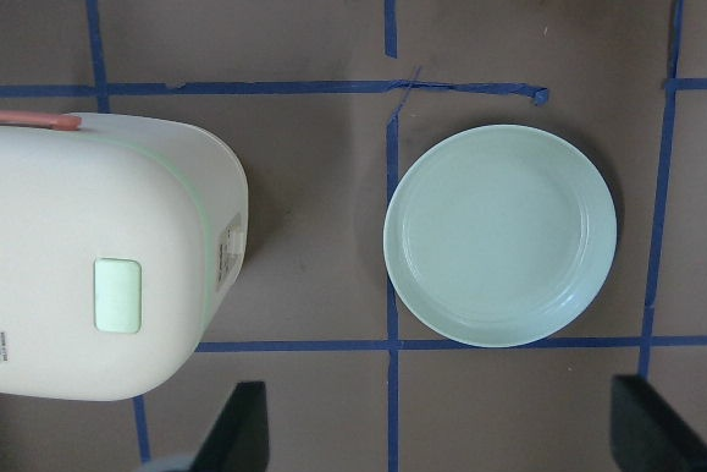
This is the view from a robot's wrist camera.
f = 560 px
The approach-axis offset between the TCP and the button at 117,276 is 15.9 centimetres.
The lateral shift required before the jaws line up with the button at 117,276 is 16.8 centimetres left.
